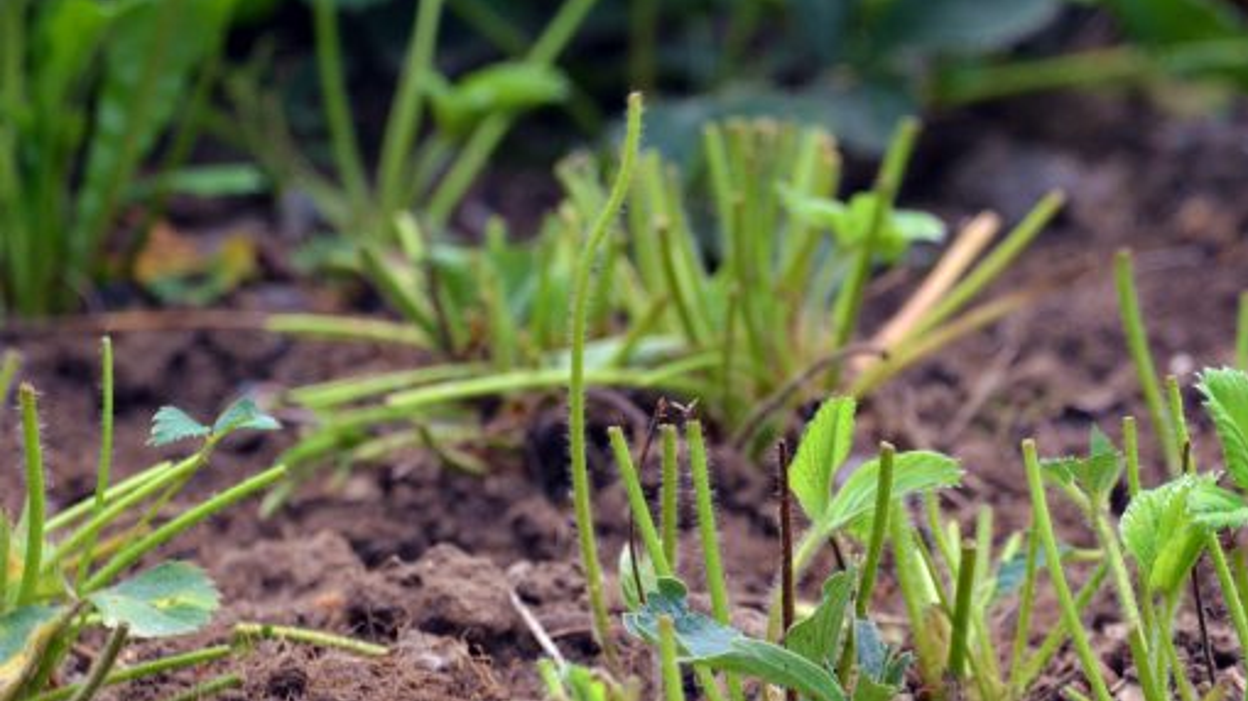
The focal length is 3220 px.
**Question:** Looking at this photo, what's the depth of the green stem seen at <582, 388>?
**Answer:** 88.8 cm

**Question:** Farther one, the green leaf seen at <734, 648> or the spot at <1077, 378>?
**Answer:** the spot at <1077, 378>

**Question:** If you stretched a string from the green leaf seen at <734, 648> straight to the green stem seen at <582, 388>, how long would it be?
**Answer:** 9.7 cm

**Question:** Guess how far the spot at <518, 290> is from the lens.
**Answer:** 117.0 cm

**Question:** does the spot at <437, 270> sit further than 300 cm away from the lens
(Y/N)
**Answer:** N

